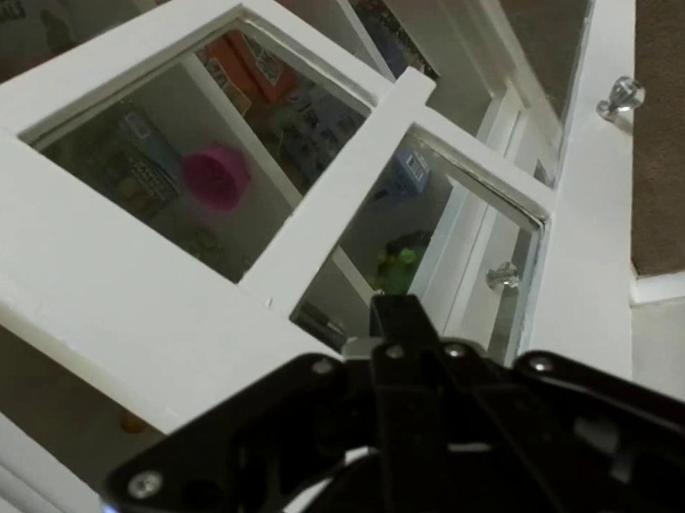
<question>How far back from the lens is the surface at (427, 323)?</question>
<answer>0.148 metres.</answer>
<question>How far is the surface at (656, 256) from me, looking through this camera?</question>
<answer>1.201 metres.</answer>
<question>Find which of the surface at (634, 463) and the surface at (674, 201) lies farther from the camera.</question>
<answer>The surface at (674, 201).</answer>
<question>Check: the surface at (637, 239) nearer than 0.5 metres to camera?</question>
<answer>No.</answer>
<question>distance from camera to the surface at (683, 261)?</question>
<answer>1.186 metres.</answer>
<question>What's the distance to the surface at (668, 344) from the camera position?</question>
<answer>1.067 metres.</answer>
